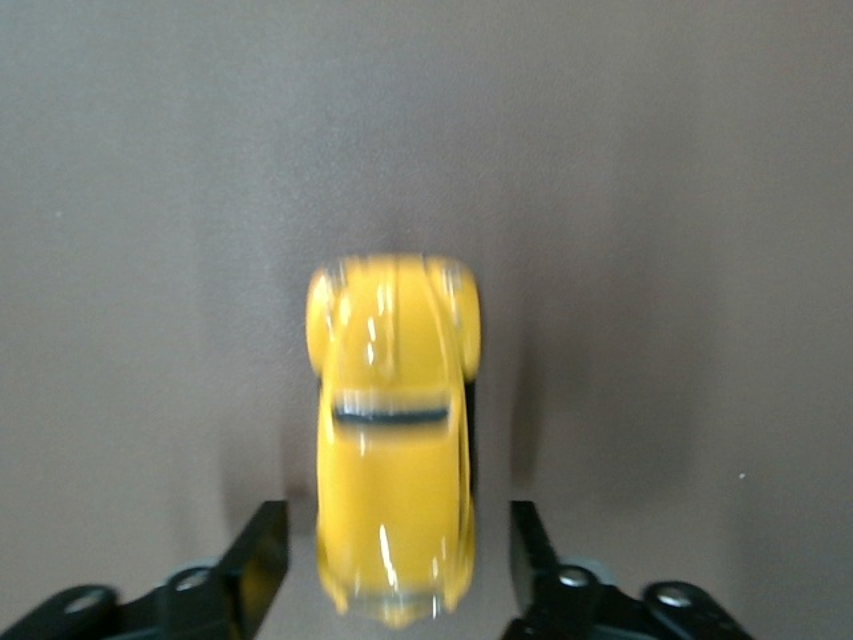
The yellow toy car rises 0.043 m from the table.
